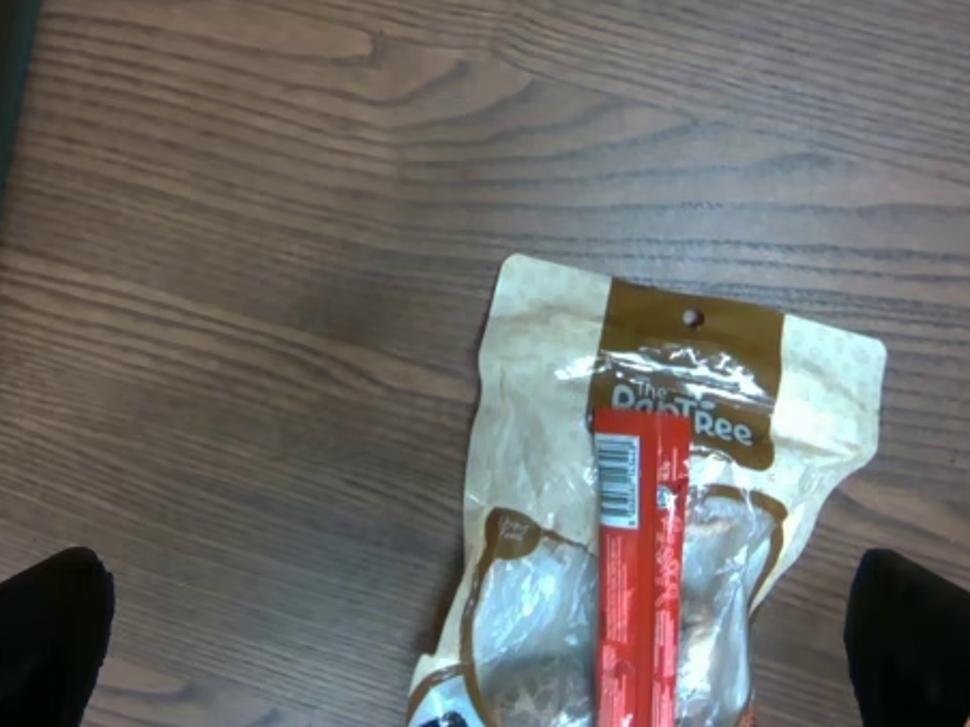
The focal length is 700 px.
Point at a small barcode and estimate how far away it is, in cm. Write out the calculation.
Location: (616, 447)
Opposite edges: (616, 436), (616, 526)
Size in pixels = 526 - 436 = 90 px
Physical size ≈ 3.2 cm
Depth = focal length × physical size / size in pixels = 700 × 3.2 / 90 = 24.9 cm
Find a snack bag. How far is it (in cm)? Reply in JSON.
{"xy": [601, 344], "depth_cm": 26.5}
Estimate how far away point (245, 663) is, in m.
0.299
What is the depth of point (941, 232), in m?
0.270
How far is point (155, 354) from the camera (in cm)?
29.3
